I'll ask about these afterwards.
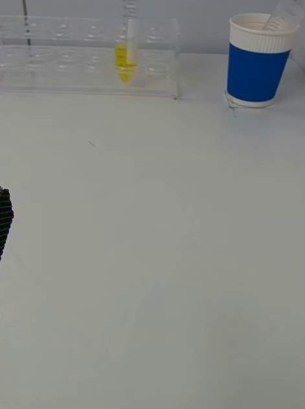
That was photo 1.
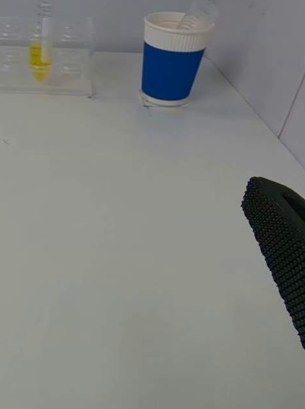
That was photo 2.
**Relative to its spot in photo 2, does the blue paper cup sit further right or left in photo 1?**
Right.

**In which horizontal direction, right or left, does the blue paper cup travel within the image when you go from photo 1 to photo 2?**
Left.

